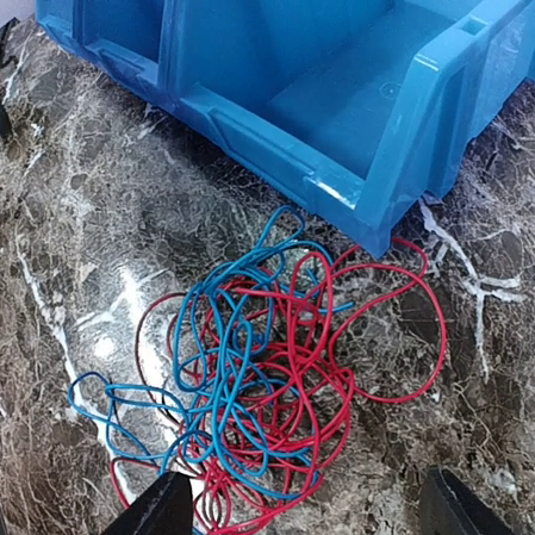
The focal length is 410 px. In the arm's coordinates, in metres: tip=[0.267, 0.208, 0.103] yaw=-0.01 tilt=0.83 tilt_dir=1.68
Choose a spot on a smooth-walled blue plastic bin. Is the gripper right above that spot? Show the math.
Smooth-walled blue plastic bin: at (354, 101)
Going straight down, the gripper lands at: (333, 470)
Error right in the picture ~ 0.023 m
Error up in the picture ~ 0.219 m
Picture right, in the arm's axes = (cos(yaw), sin(yaw)) = (cos(-0.01), sin(-0.01)) = (1.000, -0.010)
Picture up, in the arm's axes = (-sin(yaw), cos(yaw)) = (0.010, 1.000)
Move = error right * picture right + error up * picture up = 0.023 * (1.000, -0.010) + 0.219 * (0.010, 1.000) = (0.025, 0.219) m
Target = tip + move = (0.267, 0.208) + (0.025, 0.219) = (0.292, 0.427) m
Length of the move = sqrt(0.025**2 + 0.219**2) = 0.220 m
Lined up (within 0.02 m)? 0.220 >= 0.02, so no
